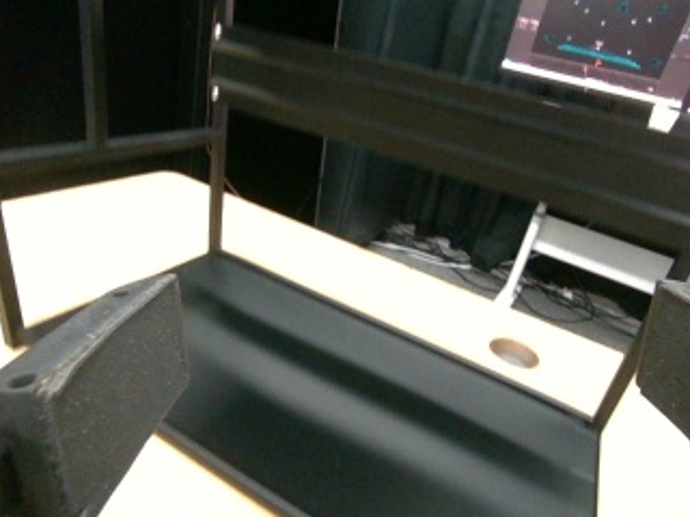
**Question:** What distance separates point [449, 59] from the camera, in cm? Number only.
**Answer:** 200.8

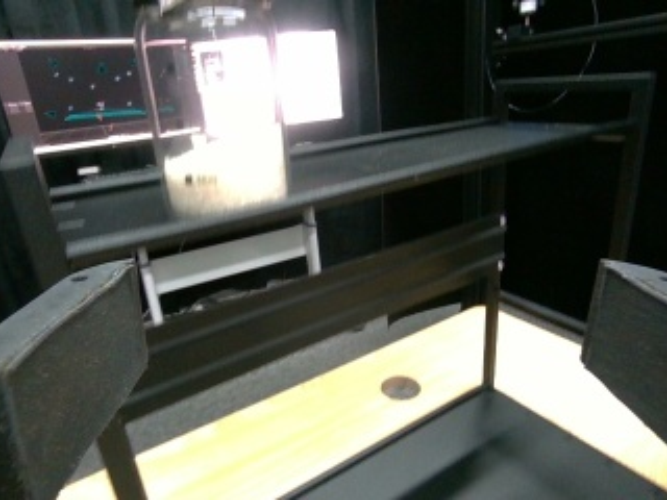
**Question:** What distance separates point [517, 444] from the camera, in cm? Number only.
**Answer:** 43.2

